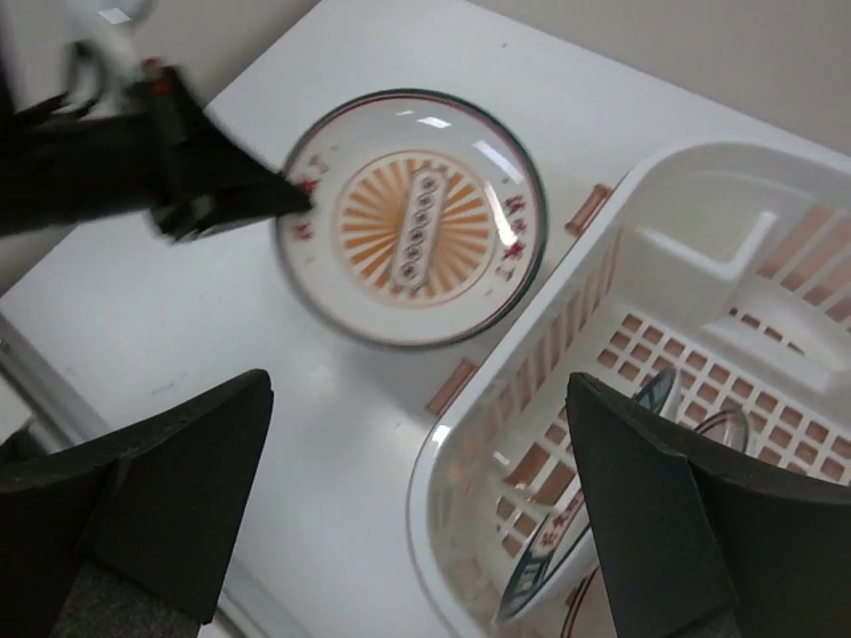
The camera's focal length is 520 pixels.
Operator: Could a parallel gripper set to 10 centimeters close around the plate located at (415, 251)? (Y/N)
Robot: N.
Operator: Length of the straight line joining the plate located at (415, 251) and the dish rack located at (710, 269)? Use cm.
Robot: 23.1 centimeters.
